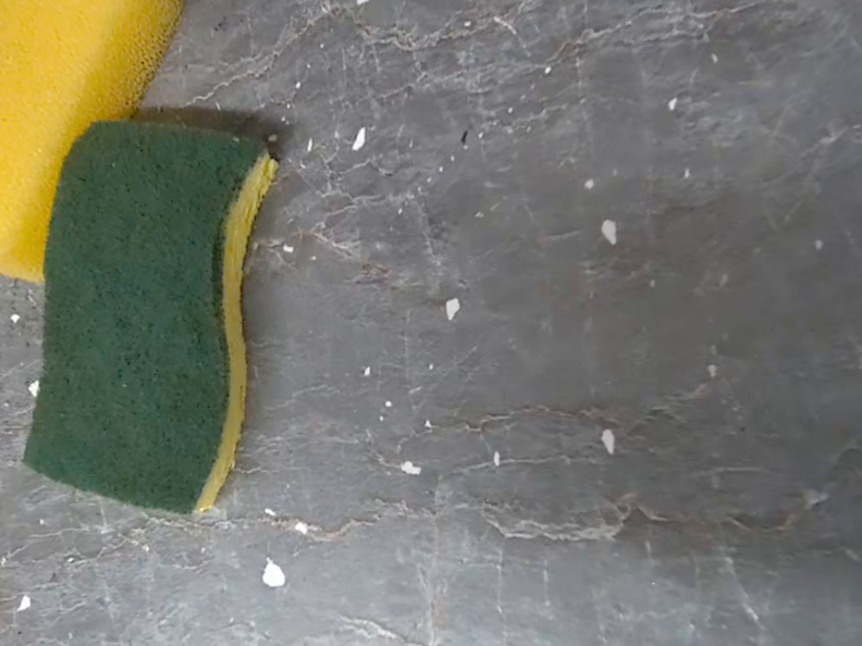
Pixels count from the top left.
To reach the horizontal middle of the picture, the yellow sponge at <68, 12> must slide right.
For the yellow sponge at <68, 12> versus the green sponge at <139, 401> in the camera frame, the vertical direction is up.
to get centred horizontally in the frame, the green sponge at <139, 401> needs to go right.
